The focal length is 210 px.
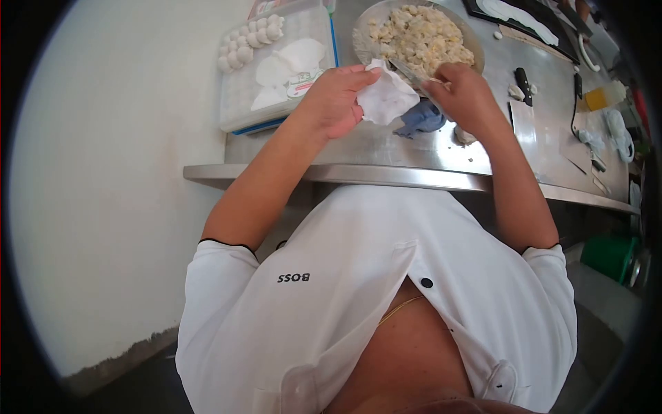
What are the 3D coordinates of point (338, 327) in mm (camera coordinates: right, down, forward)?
(3, 93, 135)

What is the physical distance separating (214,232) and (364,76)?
0.290 meters

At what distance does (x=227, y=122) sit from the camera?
0.437m

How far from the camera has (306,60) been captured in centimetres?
37.8

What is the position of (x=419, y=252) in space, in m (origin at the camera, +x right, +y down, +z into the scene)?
(0.080, 0.049, 0.185)

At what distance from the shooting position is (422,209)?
0.808 feet

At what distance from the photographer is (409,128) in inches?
16.88

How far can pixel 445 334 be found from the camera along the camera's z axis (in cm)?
12.5

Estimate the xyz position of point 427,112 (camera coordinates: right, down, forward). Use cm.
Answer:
(20.9, -19.6, 41.4)

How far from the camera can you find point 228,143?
1.798ft

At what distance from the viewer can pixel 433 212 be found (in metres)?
0.241

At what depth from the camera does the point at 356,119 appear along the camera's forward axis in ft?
0.920

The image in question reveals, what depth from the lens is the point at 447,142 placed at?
0.422 meters
